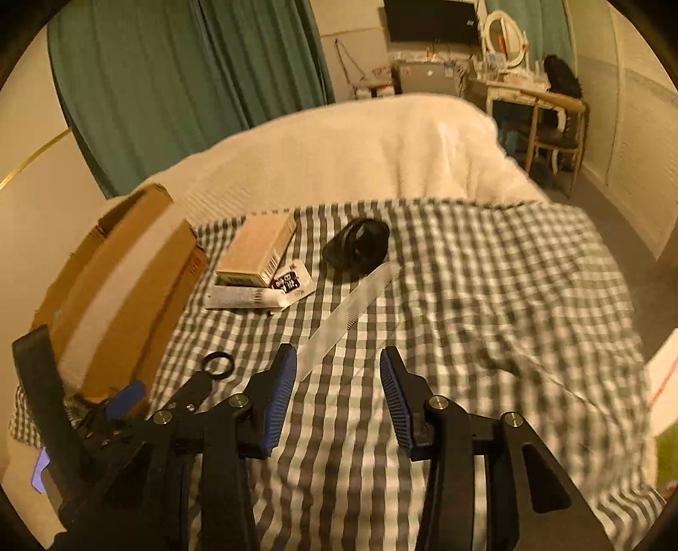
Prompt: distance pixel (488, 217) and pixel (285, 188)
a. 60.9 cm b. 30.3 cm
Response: b.

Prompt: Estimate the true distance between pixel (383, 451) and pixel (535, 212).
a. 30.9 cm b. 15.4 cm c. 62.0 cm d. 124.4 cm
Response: a.

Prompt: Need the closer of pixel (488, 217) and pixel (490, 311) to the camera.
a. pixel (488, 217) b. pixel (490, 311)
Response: b.

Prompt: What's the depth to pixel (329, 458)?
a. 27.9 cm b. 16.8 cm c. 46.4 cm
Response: b.

